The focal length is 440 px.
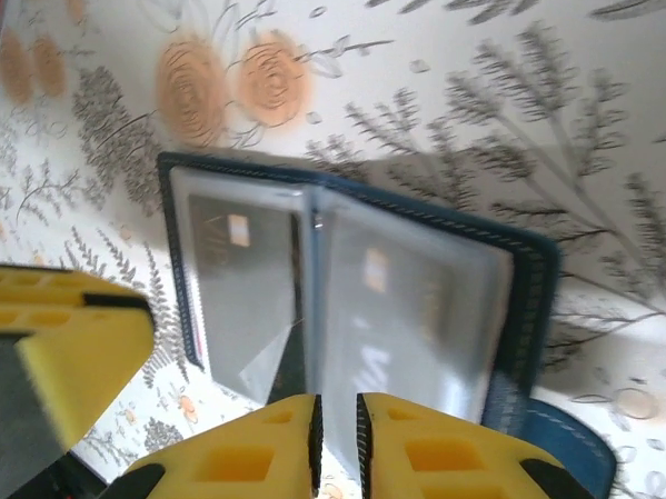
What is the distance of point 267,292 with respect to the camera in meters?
0.16

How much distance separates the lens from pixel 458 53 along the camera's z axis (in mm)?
107

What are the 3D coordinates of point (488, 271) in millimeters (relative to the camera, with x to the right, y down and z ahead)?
(37, 5, 102)

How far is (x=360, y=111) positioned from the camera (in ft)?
0.42

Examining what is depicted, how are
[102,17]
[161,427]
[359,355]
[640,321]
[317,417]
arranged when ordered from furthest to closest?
[161,427]
[102,17]
[359,355]
[640,321]
[317,417]

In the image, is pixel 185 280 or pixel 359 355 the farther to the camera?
pixel 185 280

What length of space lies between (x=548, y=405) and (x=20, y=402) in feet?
0.47

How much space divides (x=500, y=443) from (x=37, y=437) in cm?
11.8

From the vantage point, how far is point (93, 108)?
0.669 feet

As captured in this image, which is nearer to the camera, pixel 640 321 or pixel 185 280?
pixel 640 321

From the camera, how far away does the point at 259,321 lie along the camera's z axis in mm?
165

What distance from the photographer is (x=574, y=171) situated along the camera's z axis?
0.10 m

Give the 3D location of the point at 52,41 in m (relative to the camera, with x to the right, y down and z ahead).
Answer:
(-0.135, -0.100, 0.207)

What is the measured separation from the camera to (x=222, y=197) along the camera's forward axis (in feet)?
0.52

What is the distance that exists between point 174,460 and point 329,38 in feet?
0.37

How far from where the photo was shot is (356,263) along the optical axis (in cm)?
12.7

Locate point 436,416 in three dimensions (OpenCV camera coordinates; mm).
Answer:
(18, 30, 77)

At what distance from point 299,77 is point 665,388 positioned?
0.13 metres

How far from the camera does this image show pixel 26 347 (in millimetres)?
109

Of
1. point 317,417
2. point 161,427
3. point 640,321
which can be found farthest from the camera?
point 161,427

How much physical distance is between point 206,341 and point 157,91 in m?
0.11

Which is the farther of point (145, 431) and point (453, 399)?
point (145, 431)

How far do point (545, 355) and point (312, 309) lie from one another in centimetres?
7.1
